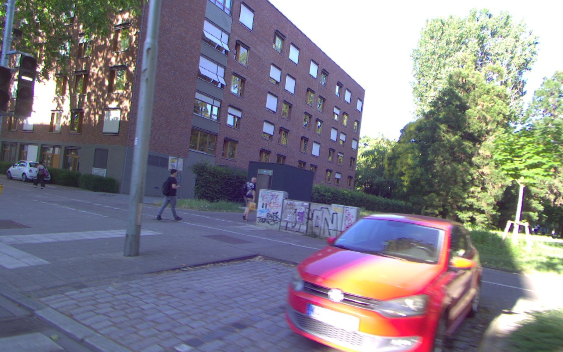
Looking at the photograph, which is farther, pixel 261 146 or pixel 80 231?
pixel 261 146

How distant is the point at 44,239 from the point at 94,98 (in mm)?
24579

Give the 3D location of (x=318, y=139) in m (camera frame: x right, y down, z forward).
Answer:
(5.11, -4.84, 50.51)

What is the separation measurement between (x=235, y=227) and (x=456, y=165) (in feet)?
81.5

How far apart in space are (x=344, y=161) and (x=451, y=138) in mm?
26495

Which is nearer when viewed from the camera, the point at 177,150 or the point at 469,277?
the point at 469,277

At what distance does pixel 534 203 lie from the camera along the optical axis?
35.4 meters

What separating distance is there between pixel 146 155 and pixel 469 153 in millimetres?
30282

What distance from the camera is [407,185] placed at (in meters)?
34.0

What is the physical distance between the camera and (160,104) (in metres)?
28.7

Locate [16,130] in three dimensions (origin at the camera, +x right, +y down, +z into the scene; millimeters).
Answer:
(-25566, -4145, 36059)

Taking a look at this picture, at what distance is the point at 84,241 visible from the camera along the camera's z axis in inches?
311

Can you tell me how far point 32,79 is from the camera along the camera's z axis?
697 cm

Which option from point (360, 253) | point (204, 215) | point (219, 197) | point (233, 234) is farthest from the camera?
point (219, 197)

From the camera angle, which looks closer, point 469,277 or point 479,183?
point 469,277

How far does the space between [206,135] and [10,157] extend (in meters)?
19.9

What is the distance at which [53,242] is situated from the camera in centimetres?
752

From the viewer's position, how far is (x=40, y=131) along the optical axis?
33.6 metres

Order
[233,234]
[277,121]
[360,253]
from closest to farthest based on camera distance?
[360,253], [233,234], [277,121]

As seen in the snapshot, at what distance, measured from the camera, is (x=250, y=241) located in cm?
1042

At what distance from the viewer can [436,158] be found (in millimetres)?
31535

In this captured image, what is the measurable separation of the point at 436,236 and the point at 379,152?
250 feet

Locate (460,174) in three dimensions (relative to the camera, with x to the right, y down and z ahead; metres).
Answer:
(14.78, -0.13, 29.64)
